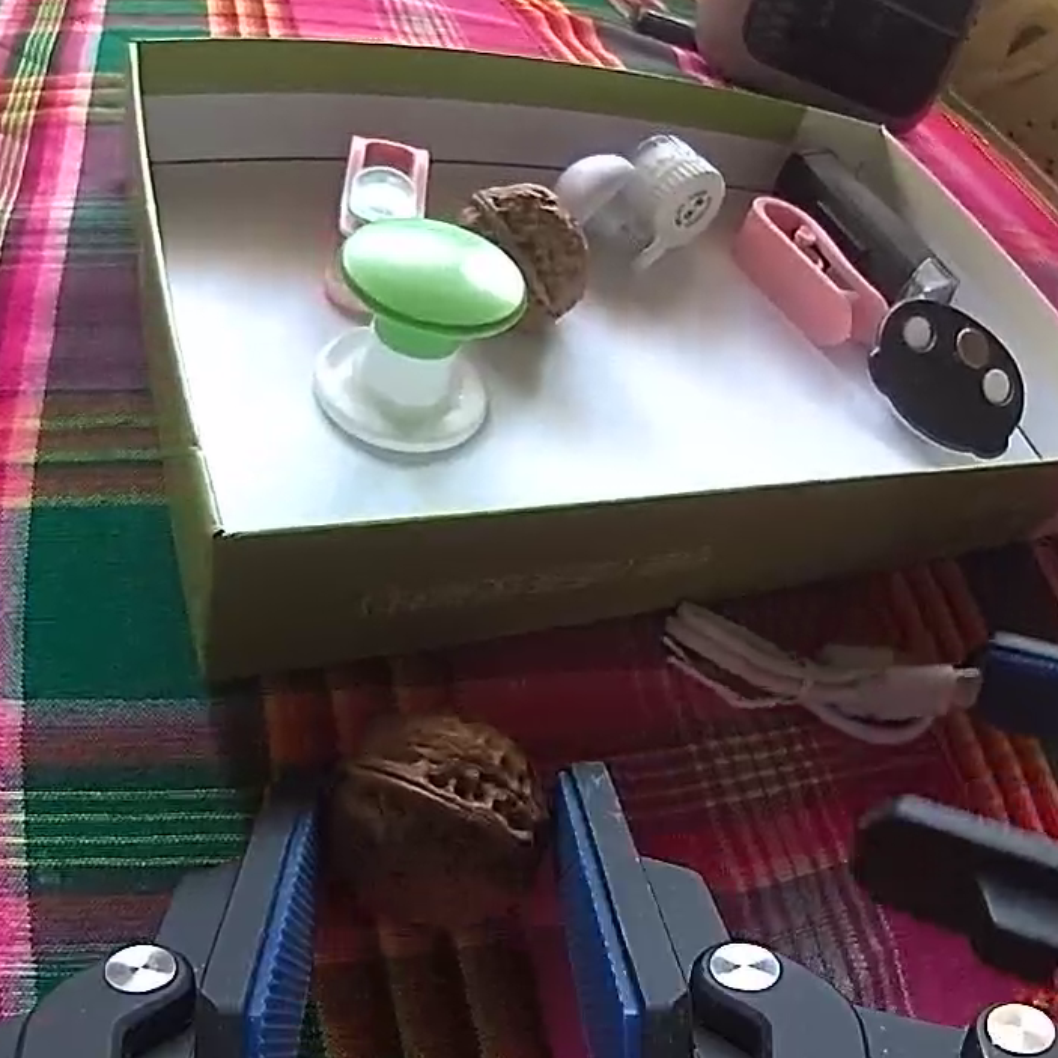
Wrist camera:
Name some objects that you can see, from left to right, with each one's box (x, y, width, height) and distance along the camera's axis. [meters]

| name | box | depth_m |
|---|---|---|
| green suction cup holder | [339, 218, 189, 142] | 0.150 |
| white cable | [665, 603, 313, 142] | 0.159 |
| pink wristband | [733, 196, 155, 153] | 0.228 |
| black round device | [868, 299, 157, 160] | 0.211 |

